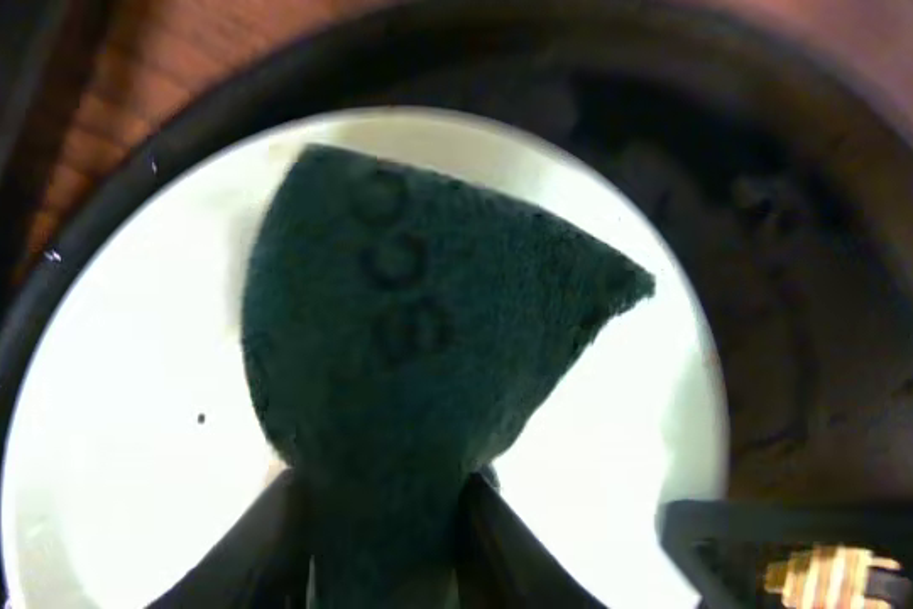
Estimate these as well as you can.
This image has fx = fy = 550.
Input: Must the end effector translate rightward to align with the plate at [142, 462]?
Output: Nope
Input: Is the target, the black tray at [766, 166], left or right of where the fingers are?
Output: Right
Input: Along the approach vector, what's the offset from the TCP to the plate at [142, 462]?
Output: 3.3 centimetres
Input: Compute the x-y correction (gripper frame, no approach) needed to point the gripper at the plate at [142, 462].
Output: Left by 5.8 centimetres; down by 2.2 centimetres
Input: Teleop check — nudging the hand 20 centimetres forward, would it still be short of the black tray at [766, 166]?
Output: Nope
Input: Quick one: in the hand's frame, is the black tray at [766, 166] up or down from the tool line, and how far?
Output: Up by 3.3 centimetres
